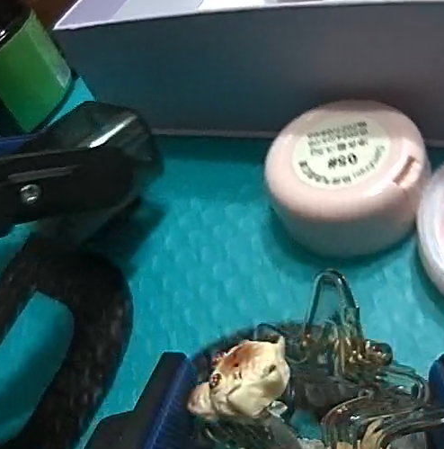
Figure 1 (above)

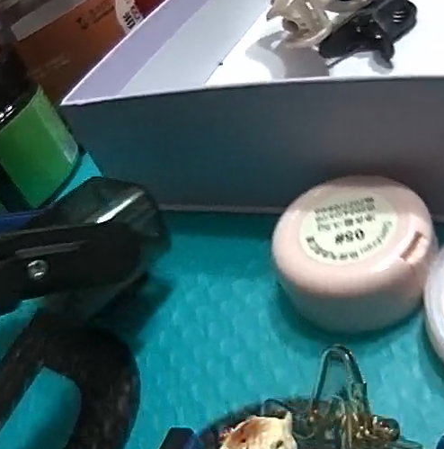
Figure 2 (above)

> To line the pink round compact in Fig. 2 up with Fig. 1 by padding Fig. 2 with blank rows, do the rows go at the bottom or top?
Bottom
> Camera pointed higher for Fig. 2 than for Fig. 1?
Yes
